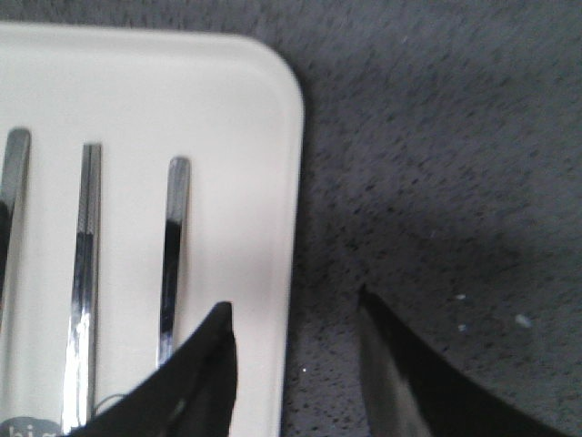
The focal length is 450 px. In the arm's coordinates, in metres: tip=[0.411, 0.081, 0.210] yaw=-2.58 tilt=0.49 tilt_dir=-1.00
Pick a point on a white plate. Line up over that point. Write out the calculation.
White plate: pixel (213, 99)
Spot straight below the gripper: (300, 302)
Error right in the image ≈ -0.039 m
Error up in the image ≈ 0.096 m
Image right, in the arm's axes = (cos(yaw), sin(yaw)) = (cos(-2.58), sin(-2.58)) = (-0.846, -0.533)
Image up, in the arm's axes = (-sin(yaw), cos(yaw)) = (0.533, -0.846)
Move = error right × image right + error up × image up = -0.039 × (-0.846, -0.533) + 0.096 × (0.533, -0.846) = (0.084, -0.060) m
Goal = tip + move = (0.411, 0.081) + (0.084, -0.060) = (0.495, 0.021) m
Length of the move = √(0.084² + (-0.060)²) = 0.103 m
Already lined up (within 0.02 m)? 0.103 ≥ 0.02, so no
